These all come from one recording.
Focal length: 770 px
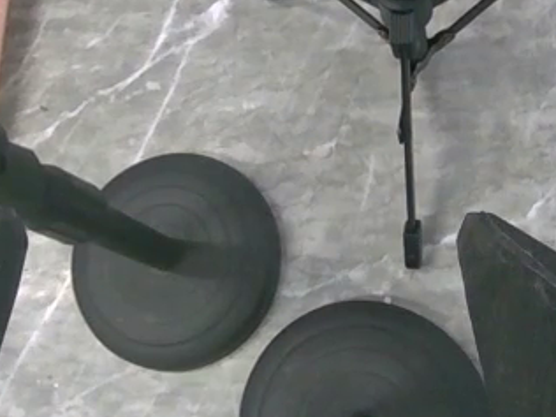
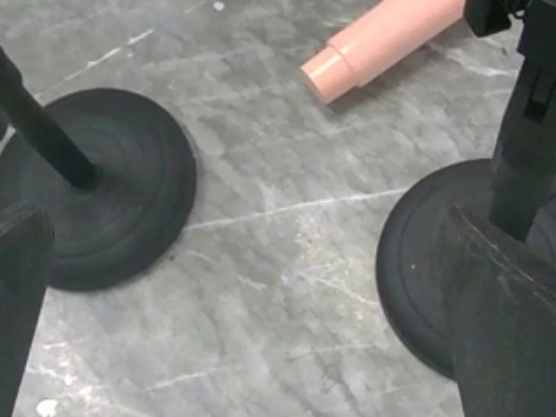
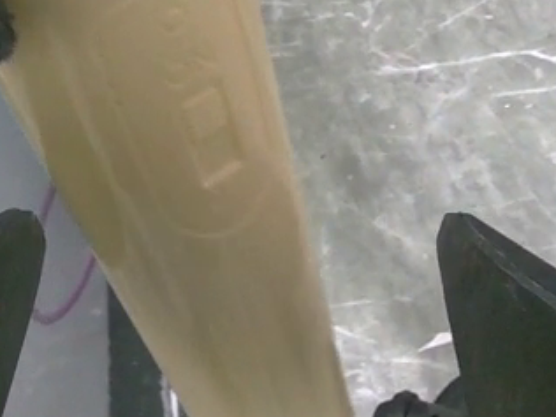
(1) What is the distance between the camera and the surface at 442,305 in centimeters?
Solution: 45.3 centimeters or so.
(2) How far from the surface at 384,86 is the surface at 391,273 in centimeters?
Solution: My estimate is 13.6 centimeters.
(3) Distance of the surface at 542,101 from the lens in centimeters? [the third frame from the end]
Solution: Roughly 37.3 centimeters from the viewpoint.
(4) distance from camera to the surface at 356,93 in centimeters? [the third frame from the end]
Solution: 39.6 centimeters, roughly.
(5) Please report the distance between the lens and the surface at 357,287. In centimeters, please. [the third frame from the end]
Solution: 37.6 centimeters or so.
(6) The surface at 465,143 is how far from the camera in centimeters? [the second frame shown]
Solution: About 39.9 centimeters.
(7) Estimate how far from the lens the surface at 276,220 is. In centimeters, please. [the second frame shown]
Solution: Looks like 39.8 centimeters.
